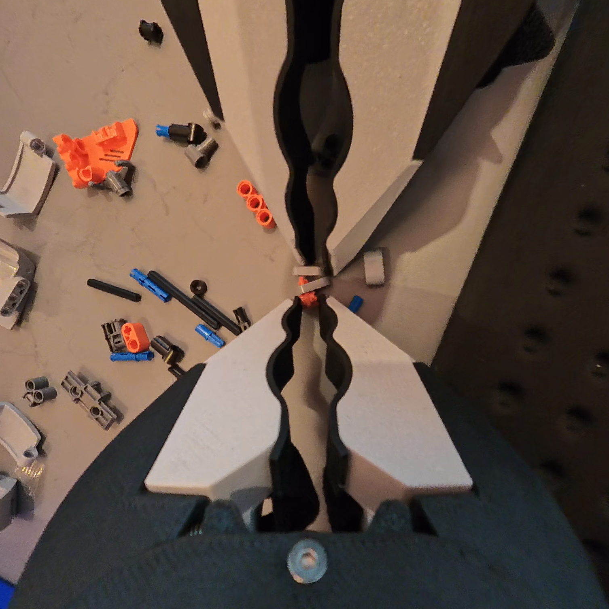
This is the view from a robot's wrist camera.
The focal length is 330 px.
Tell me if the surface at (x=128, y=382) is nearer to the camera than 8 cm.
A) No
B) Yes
A
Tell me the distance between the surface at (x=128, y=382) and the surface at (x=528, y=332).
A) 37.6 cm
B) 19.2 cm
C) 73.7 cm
B
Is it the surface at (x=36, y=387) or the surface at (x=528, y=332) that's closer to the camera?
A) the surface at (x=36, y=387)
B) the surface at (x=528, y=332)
B
